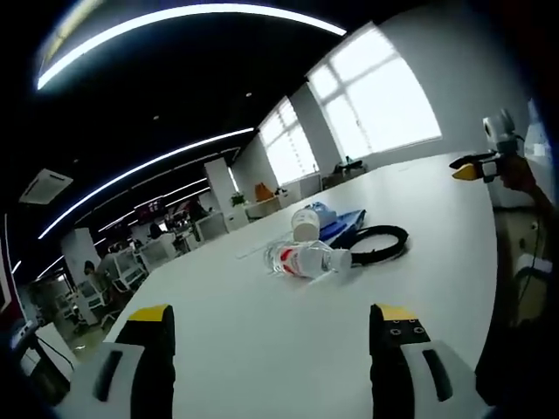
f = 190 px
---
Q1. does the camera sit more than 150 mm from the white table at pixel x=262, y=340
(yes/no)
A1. yes

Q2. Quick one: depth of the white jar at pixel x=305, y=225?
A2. 378 mm

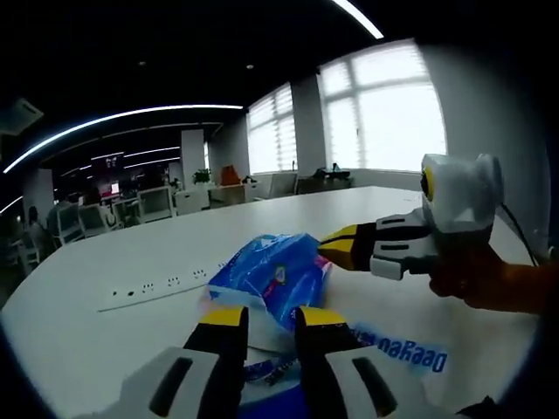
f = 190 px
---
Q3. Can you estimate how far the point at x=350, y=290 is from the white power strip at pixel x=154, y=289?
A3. 271 mm

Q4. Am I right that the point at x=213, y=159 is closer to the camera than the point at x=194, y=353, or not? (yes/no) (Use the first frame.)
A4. no

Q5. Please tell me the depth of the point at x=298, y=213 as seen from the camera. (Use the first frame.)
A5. 444 mm

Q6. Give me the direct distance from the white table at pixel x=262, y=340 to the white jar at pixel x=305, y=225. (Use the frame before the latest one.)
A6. 243 mm

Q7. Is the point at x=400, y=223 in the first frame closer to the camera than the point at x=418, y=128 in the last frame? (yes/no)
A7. yes

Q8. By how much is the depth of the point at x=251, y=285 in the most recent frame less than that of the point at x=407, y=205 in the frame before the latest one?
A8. 261 mm

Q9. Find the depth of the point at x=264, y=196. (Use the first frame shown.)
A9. 4581 mm

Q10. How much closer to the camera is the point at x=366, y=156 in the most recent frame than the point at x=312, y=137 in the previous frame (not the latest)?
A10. 1748 mm

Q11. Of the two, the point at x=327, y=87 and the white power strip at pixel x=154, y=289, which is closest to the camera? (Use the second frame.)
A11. the white power strip at pixel x=154, y=289

